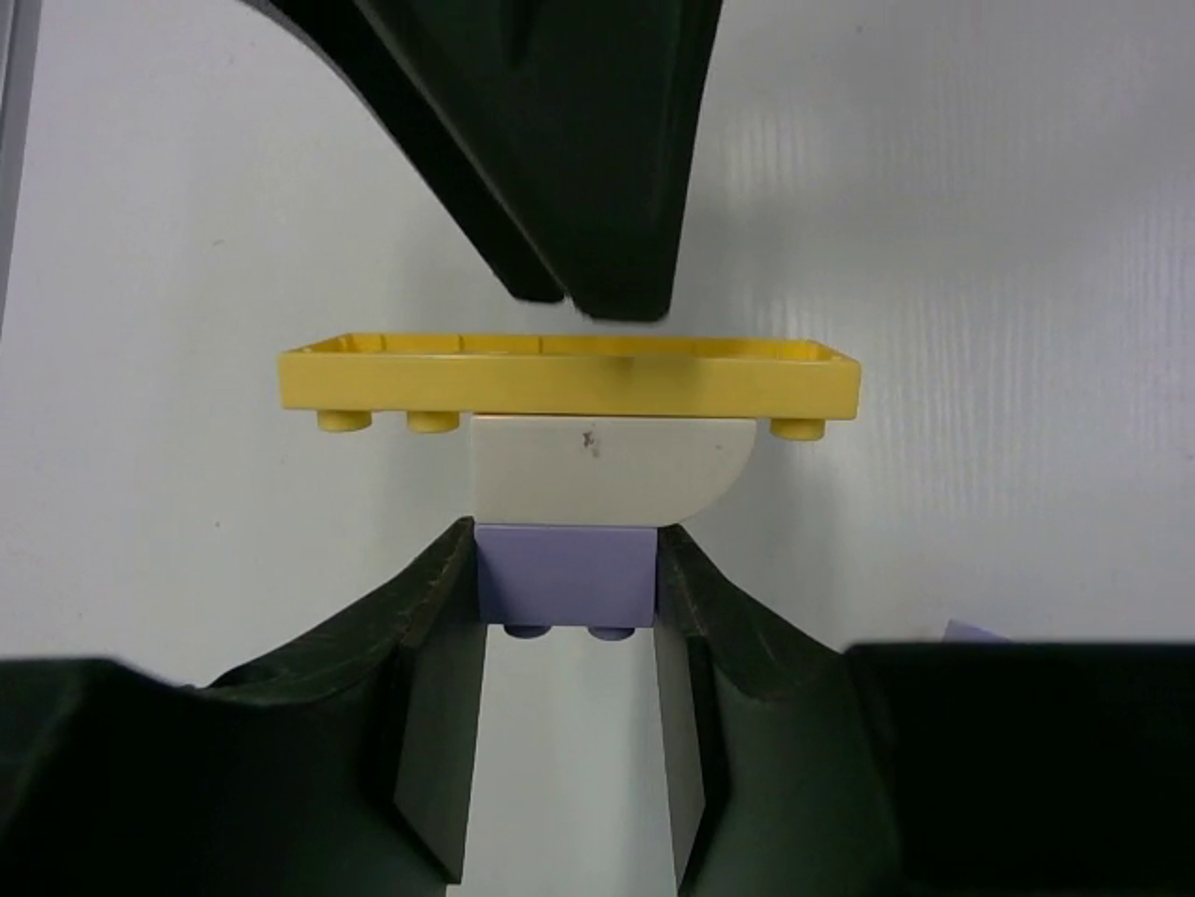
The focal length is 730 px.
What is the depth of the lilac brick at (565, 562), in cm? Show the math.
Physical size: about 1.9 cm
Edges: (565, 526), (565, 625)
Size in the image = 625 - 526 = 99 px
Distance = focal length * physical size / size in the image = 730 * 1.9 / 99 = 14.0 cm
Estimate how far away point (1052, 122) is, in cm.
27.6
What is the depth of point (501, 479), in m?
0.130
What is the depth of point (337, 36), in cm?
15.1
